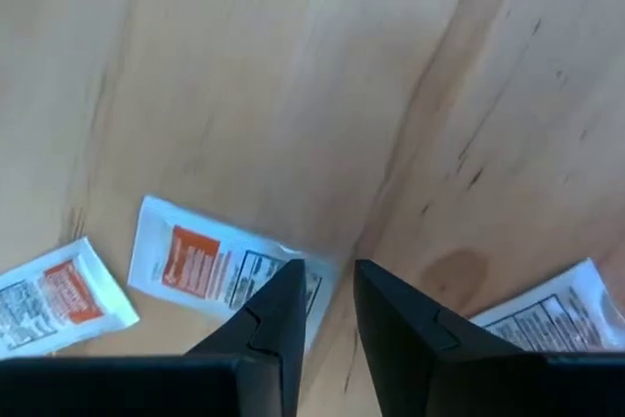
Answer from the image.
In this wrist-cam shot, is the white packet located at [45, 306] on the left or the right side of the fingers?
(1) right
(2) left

(2)

What is the up/down distance the TCP must travel in the tool frame to align with the white packet located at [45, 306]?
(1) up 2.8 centimetres
(2) down 2.8 centimetres

(2)

Estimate how far from the lens the white packet located at [45, 306] is.
(1) 32.2 centimetres
(2) 48.8 centimetres
(3) 14.0 centimetres
(4) 21.2 centimetres

(3)

